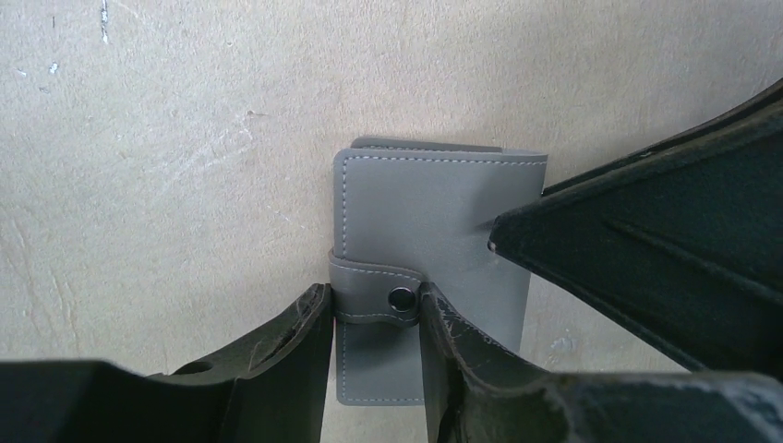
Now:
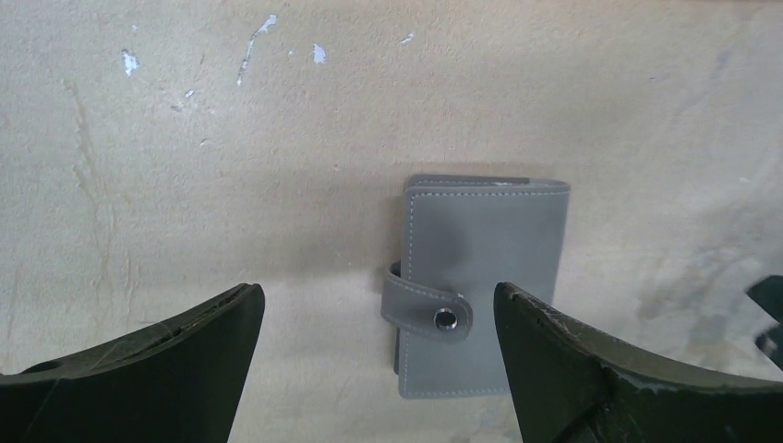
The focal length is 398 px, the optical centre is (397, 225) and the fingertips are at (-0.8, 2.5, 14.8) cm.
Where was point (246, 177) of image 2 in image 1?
[152, 152]
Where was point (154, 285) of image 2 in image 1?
[92, 301]
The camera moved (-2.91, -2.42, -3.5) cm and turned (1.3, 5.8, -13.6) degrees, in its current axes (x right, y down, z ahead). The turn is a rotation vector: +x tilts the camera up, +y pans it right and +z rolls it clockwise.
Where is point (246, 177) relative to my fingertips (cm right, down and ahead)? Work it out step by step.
Same point in image 1: (152, 152)
Lens distortion: small
Corrected for the turn = (152, 152) rotated by (-1.3, -5.8, 13.6) degrees = (120, 93)
Parallax in x = 120 − 246 = -126 px
Pixels from centre = 120 − 397 = -277 px
Depth = (focal length × move right − pixels from centre × move ahead) ÷ parallax = (398 × (-2.91) − (-277) × (-3.5)) ÷ (-126) = (-1158.18 − 969.5) ÷ (-126) = -2127.68 ÷ (-126) = 16.9 cm
Right of the camera = (x − centre x) × depth ÷ focal length = (246 − 397) × 16.9 ÷ 398 = -6.4 cm
Down from the camera = (y − centre y) × depth ÷ focal length = (177 − 225) × 16.9 ÷ 398 = -2.0 cm
From the fingertips = (right, down, depth) − fingertips = (-6.4, -2.0, 16.9) − (-0.8, 2.5, 14.8) = (-5.6, -4.5, 2.1) cm
Between the fingers? no
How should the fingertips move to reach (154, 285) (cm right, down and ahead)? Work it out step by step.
Same point in image 1: (92, 301)
Lens distortion: small
Corrected for the turn = (92, 301) rotated by (-1.3, -5.8, 13.6) degrees = (10, 232)
Parallax in x = 10 − 154 = -144 px
Pixels from centre = 10 − 397 = -387 px
Depth = (focal length × move right − pixels from centre × move ahead) ÷ parallax = (398 × (-2.91) − (-387) × (-3.5)) ÷ (-144) = (-1158.18 − 1354.5) ÷ (-144) = -2512.68 ÷ (-144) = 17.4 cm
Right of the camera = (x − centre x) × depth ÷ focal length = (154 − 397) × 17.4 ÷ 398 = -10.6 cm
Down from the camera = (y − centre y) × depth ÷ focal length = (285 − 225) × 17.4 ÷ 398 = 2.6 cm
From the fingertips = (right, down, depth) − fingertips = (-10.6, 2.6, 17.4) − (-0.8, 2.5, 14.8) = (-9.8, 0.1, 2.6) cm
Between the fingers? no
